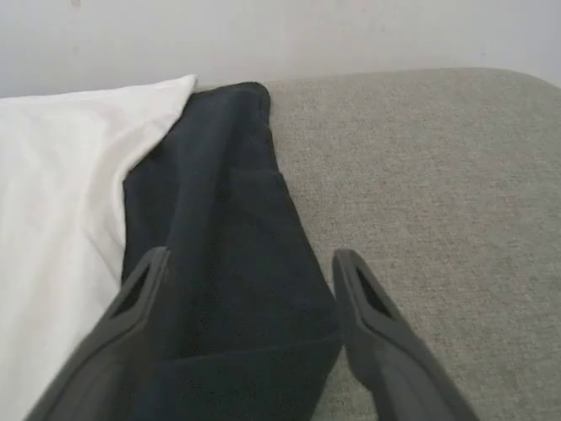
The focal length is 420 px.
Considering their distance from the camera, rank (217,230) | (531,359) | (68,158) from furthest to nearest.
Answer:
(68,158), (217,230), (531,359)

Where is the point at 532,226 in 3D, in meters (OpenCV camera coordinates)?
(0.127, 0.008, 0.214)

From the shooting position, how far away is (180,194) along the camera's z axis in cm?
20.5

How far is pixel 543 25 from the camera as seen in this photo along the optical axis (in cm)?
46.3

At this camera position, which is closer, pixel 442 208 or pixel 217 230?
pixel 217 230

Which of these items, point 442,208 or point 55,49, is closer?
point 442,208

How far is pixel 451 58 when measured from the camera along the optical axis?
0.483 meters

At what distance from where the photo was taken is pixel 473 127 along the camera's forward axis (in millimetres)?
288

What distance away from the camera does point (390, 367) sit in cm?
7.3

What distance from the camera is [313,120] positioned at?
0.293 metres

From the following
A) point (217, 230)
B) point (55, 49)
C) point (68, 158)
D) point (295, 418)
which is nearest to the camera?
point (295, 418)

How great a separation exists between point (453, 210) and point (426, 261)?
0.138 ft

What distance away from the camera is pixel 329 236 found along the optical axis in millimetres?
203

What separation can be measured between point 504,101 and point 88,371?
1.113 feet

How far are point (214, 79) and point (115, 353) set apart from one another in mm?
449

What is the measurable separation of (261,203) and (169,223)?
1.82 inches

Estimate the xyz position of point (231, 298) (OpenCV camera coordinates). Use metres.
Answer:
(-0.020, 0.036, 0.166)

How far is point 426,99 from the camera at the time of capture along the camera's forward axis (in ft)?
1.052

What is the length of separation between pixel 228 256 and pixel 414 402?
12.6cm

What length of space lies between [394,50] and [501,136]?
9.13 inches

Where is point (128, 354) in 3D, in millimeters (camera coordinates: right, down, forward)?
(-29, 27, 75)

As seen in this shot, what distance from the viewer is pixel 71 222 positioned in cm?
20.7
